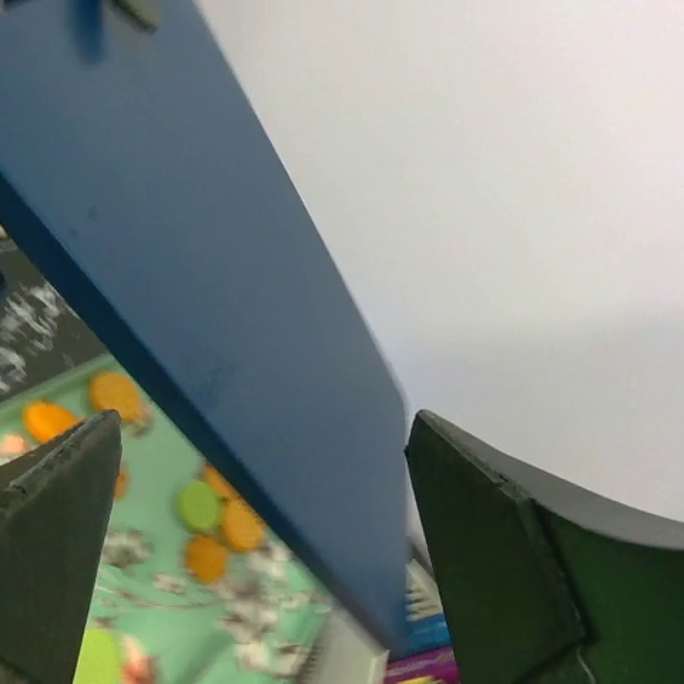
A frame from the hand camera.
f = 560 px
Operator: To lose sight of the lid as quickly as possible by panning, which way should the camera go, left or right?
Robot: right
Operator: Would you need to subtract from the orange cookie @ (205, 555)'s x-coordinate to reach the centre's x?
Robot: no
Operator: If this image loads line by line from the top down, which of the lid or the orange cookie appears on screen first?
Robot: the lid
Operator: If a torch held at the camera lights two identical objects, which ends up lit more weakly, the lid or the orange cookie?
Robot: the orange cookie
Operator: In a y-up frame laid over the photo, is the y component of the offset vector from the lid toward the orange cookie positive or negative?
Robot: negative
